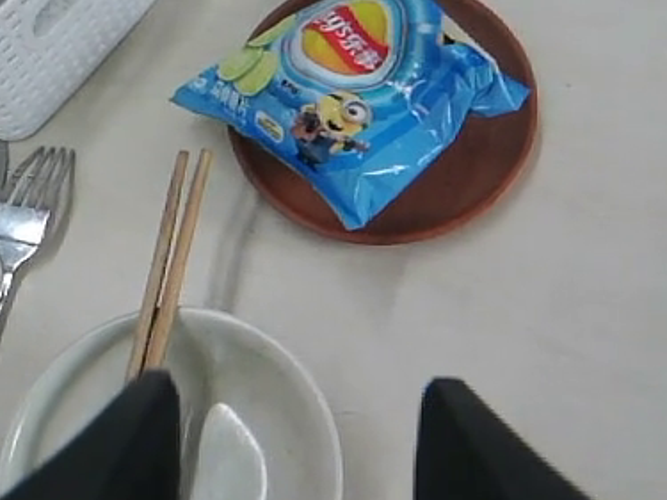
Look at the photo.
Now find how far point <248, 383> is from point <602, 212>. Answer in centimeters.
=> about 18.3 cm
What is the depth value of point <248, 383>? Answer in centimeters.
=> about 36.6 cm
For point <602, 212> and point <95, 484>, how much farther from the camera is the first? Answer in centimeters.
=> about 33.3 cm
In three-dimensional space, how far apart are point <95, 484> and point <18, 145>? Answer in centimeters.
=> about 38.5 cm
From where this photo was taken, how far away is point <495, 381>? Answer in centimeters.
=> about 38.9 cm
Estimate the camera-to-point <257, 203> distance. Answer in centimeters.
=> about 42.1 cm
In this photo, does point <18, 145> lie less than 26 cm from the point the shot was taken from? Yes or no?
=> no
